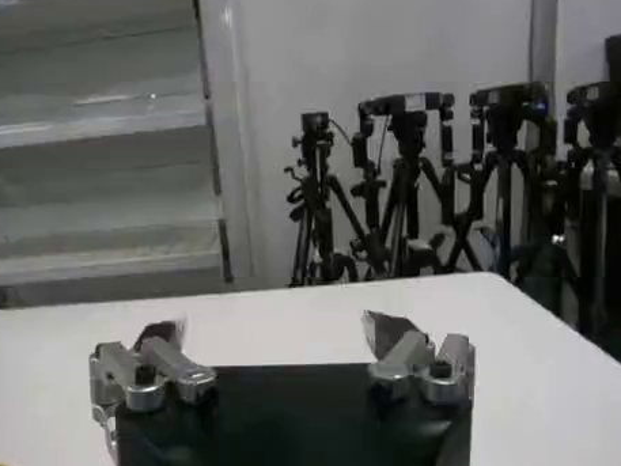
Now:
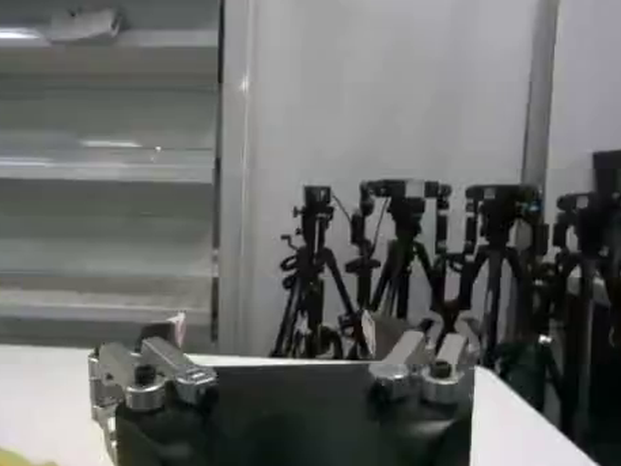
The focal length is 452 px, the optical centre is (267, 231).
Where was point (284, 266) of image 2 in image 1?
[291, 199]
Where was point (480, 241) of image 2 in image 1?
[487, 148]
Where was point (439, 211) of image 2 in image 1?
[443, 122]
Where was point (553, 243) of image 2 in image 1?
[564, 141]
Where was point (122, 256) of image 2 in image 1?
[131, 210]
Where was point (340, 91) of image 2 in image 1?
[328, 8]
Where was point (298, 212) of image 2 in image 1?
[297, 142]
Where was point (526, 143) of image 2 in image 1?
[531, 37]
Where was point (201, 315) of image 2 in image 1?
[213, 258]
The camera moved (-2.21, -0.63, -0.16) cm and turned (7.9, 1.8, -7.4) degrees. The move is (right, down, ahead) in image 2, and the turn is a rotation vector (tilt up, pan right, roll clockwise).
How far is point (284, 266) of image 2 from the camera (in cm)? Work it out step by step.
Same point in image 1: (291, 199)
Lens distortion: small
Corrected for the turn = (291, 199) rotated by (-7.9, -1.8, 7.4) degrees = (277, 264)
Parallax in x = 277 - 284 = -7 px, too small to triangulate
Depth by eye ≈ 141.1 cm
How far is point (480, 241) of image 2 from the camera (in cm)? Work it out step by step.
Same point in image 1: (487, 148)
Lens distortion: small
Corrected for the turn = (487, 148) rotated by (-7.9, -1.8, 7.4) degrees = (472, 239)
Parallax in x = 472 - 480 = -8 px, too small to triangulate
Depth by eye ≈ 142.4 cm
